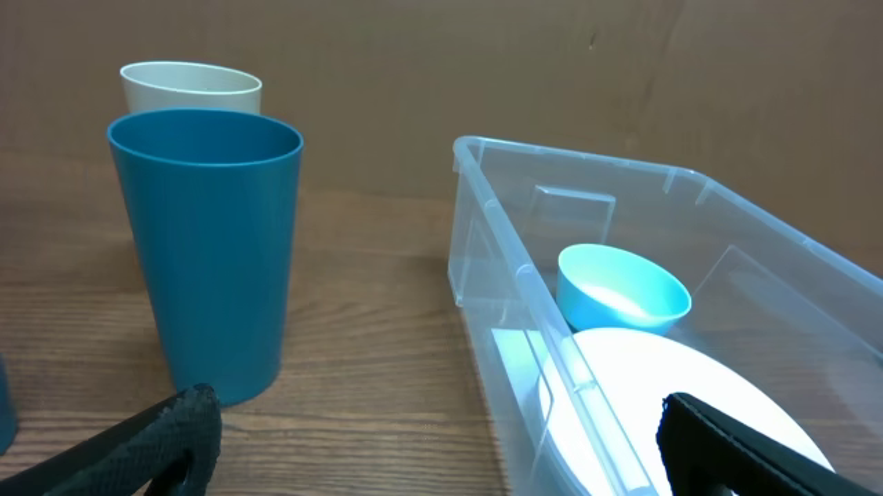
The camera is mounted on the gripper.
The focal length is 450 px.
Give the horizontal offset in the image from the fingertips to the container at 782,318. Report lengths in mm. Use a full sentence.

Measured left/right from the fingertips, the container at 782,318 sits 292 millimetres right.

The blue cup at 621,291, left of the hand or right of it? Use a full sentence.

To reach the blue cup at 621,291, the hand has to go right.

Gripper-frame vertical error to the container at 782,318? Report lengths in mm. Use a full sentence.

The TCP, moving up or down in the gripper frame to center on the container at 782,318, needs to go 150 millimetres down.

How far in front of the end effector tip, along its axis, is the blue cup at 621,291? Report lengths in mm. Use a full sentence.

The approach depth from the fingertips to the blue cup at 621,291 is about 308 millimetres.

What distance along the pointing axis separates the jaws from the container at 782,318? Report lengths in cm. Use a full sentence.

Moving straight along its axis, the tool tip reaches the level of the container at 782,318 after 24.7 centimetres.

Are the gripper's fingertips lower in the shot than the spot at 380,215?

Yes.

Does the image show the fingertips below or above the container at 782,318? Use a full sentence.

In the image, the fingertips are below the container at 782,318.

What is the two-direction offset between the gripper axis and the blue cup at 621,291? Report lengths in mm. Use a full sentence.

Aligning the claw with the blue cup at 621,291 in the gripper frame takes 175 millimetres right and 159 millimetres down.

